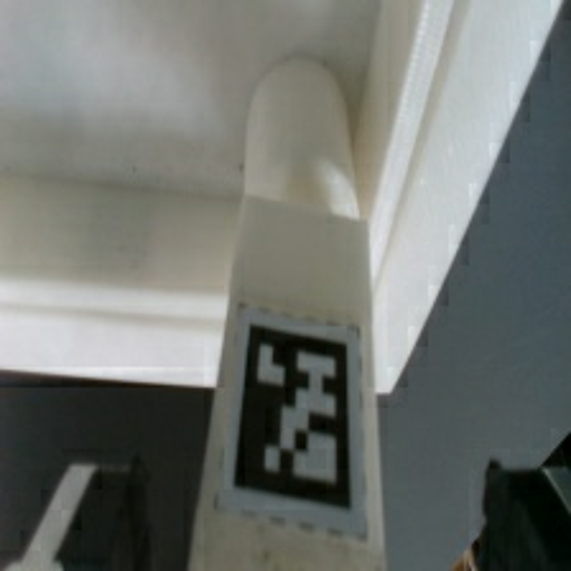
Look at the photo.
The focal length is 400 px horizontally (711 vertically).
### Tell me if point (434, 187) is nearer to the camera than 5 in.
Yes

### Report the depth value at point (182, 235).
5.2 in

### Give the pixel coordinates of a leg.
(302, 281)

